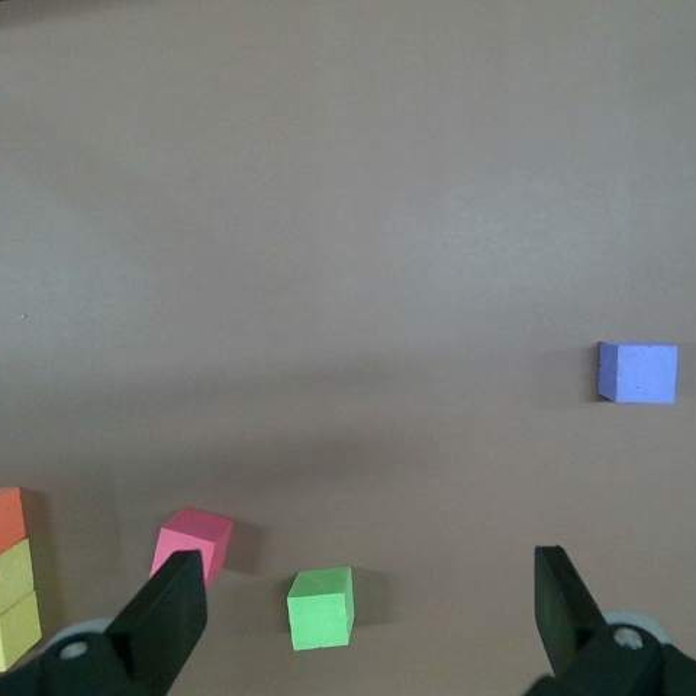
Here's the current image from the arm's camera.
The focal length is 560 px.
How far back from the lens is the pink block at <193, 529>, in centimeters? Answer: 59.3
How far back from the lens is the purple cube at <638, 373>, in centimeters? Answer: 55.0
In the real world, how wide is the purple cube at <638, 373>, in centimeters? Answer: 7.4
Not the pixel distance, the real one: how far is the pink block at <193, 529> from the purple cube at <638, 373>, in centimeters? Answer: 48.6
